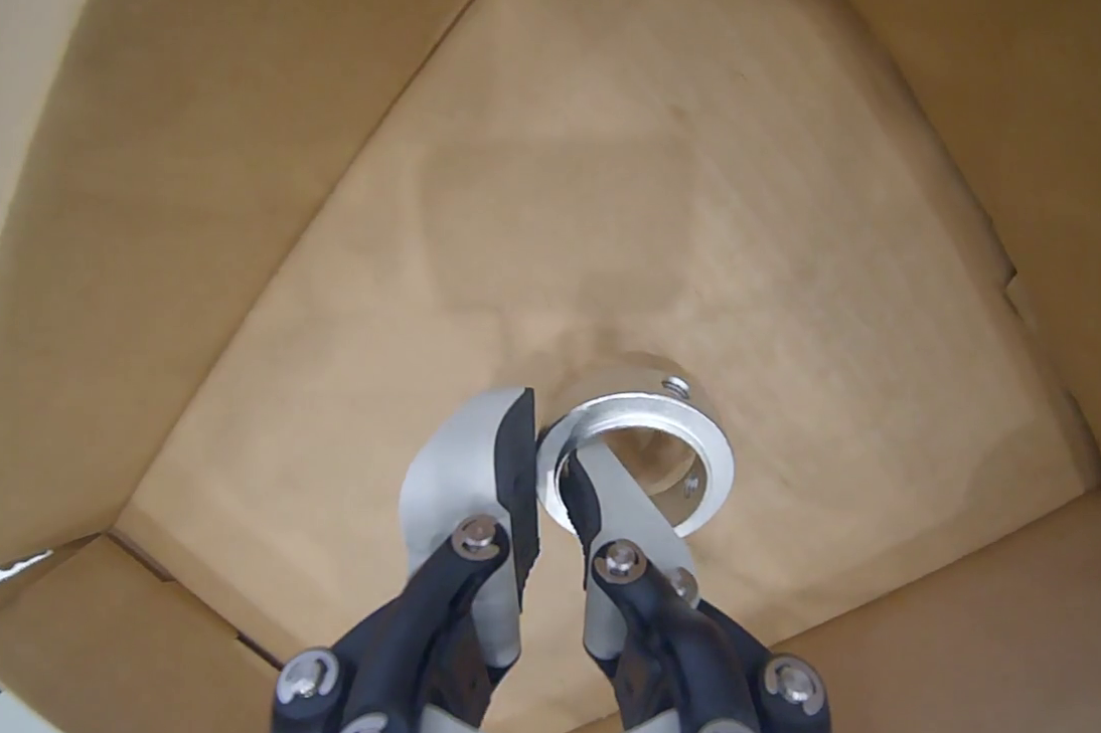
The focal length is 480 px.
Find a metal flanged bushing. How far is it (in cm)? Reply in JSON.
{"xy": [644, 406], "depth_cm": 11.2}
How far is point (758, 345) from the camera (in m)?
0.126
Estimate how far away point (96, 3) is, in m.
0.063
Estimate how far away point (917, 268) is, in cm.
11.1
